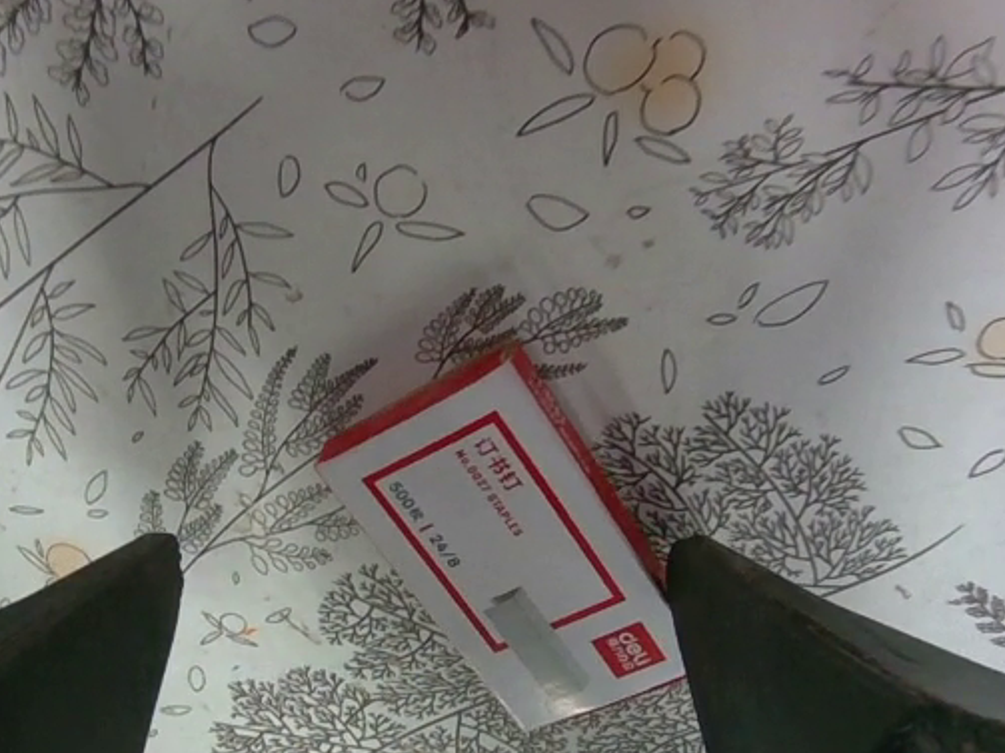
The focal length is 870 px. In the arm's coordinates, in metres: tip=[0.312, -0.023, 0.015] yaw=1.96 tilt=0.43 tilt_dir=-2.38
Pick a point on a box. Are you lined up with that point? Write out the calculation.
Box: pixel (470, 484)
Going straight down, the gripper lands at: (426, 541)
Gap right in the picture ≈ 0.007 m
Gap up in the picture ≈ 0.012 m
Picture right, in the arm's axes = (cos(yaw), sin(yaw)) = (cos(1.96), sin(1.96)) = (-0.379, 0.925)
Picture up, in the arm's axes = (-sin(yaw), cos(yaw)) = (-0.925, -0.379)
Move = gap right × picture right + gap up × picture up = 0.007 × (-0.379, 0.925) + 0.012 × (-0.925, -0.379) = (-0.014, 0.002) m
Goal = tip + move = (0.312, -0.023) + (-0.014, 0.002) = (0.298, -0.021) m
Distance to move = √((-0.014)² + 0.002²) = 0.014 m
Lined up (within 0.02 m)? 0.014 < 0.02, so yes
